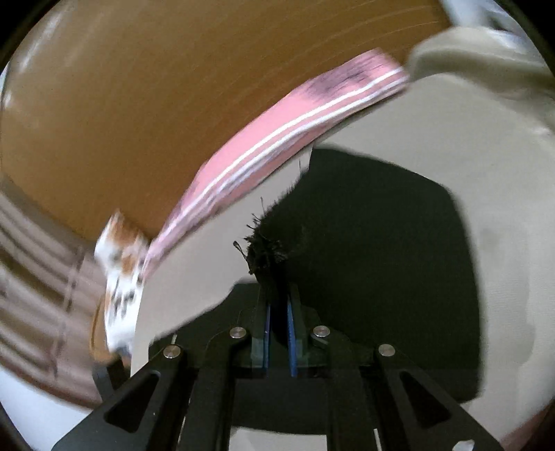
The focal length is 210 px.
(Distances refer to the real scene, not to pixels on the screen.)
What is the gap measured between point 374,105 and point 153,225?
91.9 centimetres

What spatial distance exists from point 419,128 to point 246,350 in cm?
37.4

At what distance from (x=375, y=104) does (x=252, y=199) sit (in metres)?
0.349

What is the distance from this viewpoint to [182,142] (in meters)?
0.579

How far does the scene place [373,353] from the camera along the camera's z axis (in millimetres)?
66

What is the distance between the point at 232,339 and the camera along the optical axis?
7.6 centimetres

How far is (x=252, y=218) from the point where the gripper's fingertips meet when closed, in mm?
316

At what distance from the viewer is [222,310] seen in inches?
13.07

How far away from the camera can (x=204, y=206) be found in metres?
0.525

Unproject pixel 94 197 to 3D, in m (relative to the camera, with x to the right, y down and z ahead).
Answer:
(-0.798, -0.166, 0.678)

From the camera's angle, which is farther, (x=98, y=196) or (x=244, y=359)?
(x=98, y=196)

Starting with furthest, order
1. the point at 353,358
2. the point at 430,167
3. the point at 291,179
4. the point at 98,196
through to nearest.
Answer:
the point at 98,196 > the point at 291,179 > the point at 430,167 > the point at 353,358

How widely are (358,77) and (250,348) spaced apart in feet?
1.565

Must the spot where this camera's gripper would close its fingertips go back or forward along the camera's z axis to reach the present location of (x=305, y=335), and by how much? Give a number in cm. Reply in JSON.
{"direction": "back", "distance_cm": 5.1}

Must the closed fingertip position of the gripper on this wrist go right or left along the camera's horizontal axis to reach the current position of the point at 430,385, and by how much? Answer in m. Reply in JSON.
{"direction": "right", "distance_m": 0.051}

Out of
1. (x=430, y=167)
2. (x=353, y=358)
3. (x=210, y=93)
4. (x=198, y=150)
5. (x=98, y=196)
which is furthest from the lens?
(x=98, y=196)

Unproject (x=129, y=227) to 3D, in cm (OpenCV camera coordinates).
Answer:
(-67.1, -3.7, 82.1)

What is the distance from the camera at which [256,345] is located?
0.074 meters

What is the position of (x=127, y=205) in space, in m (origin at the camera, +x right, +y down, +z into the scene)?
(-0.625, -0.123, 0.739)

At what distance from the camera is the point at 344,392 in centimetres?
4.8

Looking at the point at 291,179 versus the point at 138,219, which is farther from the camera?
the point at 138,219

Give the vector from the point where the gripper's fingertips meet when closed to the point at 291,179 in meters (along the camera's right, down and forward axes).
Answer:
(0.029, -0.146, 0.282)

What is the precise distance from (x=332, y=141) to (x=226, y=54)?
1.190ft

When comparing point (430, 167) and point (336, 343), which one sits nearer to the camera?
point (336, 343)

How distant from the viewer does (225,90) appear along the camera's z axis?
1.543 feet

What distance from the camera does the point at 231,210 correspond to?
51.2 centimetres

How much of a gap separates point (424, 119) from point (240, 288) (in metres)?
0.420
